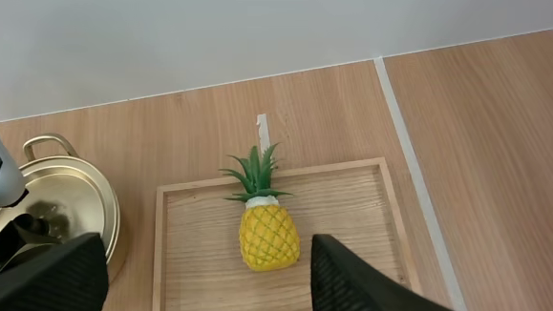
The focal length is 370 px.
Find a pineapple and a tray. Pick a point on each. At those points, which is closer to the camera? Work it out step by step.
Pineapple: at (269, 240), depth ≈ 34.2 cm
Tray: at (207, 293), depth ≈ 38.4 cm
Compare the depths: 34.2 < 38.4
Closer to the camera: pineapple
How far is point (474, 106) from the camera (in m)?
0.436
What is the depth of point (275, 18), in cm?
40.6
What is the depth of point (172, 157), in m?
0.472
